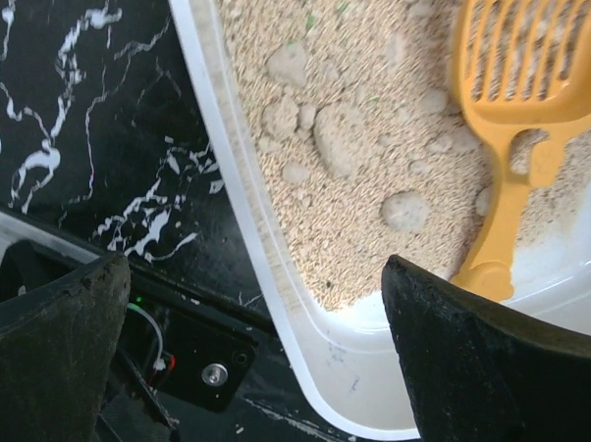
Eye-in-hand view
Are my fingertips within 410 millimeters of the yellow slotted plastic scoop? Return a boolean.
=> True
